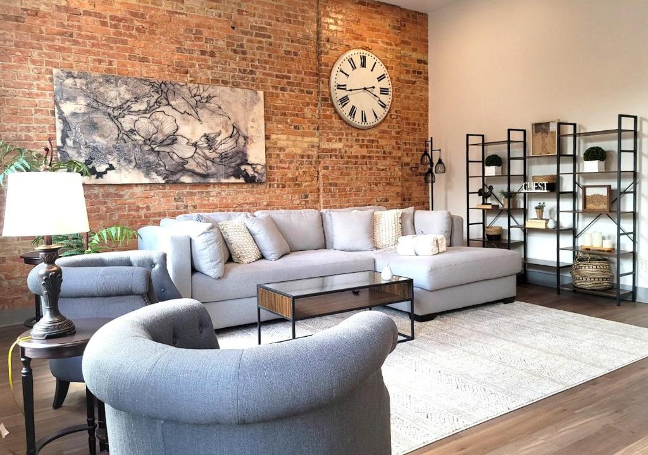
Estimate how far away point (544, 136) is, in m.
5.566
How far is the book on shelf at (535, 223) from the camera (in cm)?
555.1
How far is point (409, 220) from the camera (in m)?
5.590
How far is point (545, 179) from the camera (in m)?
5.480
